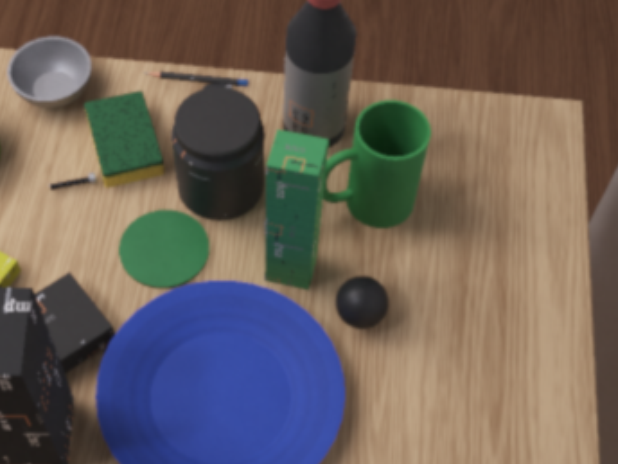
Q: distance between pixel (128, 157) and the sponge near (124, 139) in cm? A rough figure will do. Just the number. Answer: 2
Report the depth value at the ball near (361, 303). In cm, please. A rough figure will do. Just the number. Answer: 91
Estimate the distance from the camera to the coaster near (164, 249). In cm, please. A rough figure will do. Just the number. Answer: 98
